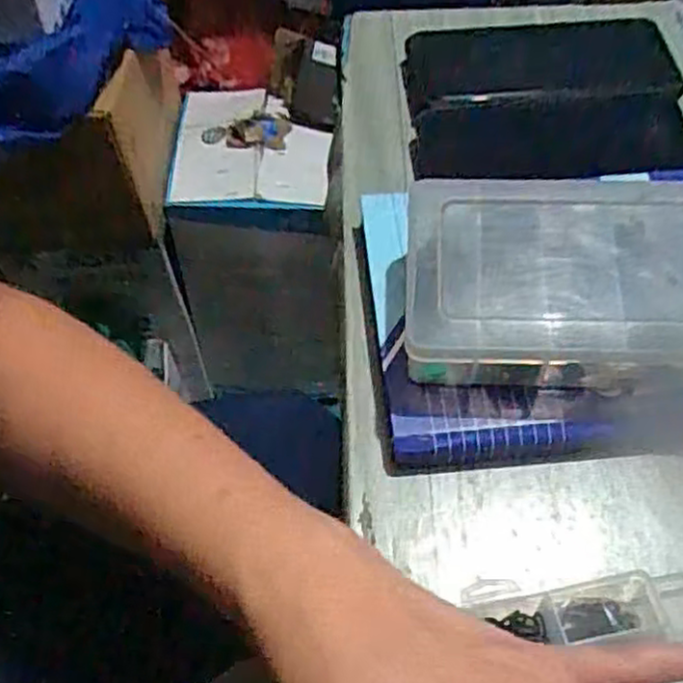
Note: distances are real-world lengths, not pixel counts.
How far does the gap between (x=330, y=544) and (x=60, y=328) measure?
167 millimetres

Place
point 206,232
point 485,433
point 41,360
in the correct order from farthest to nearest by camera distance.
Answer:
point 206,232
point 485,433
point 41,360

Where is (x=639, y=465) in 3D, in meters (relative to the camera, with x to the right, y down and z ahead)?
(0.146, 0.064, 0.346)

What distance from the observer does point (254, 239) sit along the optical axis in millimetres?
1106

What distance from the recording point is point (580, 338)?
0.336 m

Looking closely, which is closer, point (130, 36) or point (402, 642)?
point (402, 642)

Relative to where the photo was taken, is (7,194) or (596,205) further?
(7,194)

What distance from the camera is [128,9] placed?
98.8 centimetres

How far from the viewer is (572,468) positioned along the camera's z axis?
1.137ft

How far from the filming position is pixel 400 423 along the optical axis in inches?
13.88

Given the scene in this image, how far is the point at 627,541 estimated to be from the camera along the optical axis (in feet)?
1.043

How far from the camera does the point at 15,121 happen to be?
0.903 m

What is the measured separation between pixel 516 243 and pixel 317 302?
2.559 feet

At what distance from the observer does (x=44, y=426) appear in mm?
286

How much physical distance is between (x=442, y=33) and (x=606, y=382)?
32.9 cm

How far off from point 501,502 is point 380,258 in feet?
0.510

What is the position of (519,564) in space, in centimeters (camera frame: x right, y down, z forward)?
(8.2, 10.3, 31.1)

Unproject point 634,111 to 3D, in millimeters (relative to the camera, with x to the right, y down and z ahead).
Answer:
(212, -154, 569)

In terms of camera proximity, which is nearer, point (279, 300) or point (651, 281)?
point (651, 281)

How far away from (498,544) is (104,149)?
790 mm

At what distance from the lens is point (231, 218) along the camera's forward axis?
1096mm

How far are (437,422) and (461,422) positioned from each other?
1.2 cm

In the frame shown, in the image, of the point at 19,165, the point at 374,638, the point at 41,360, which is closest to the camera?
the point at 374,638
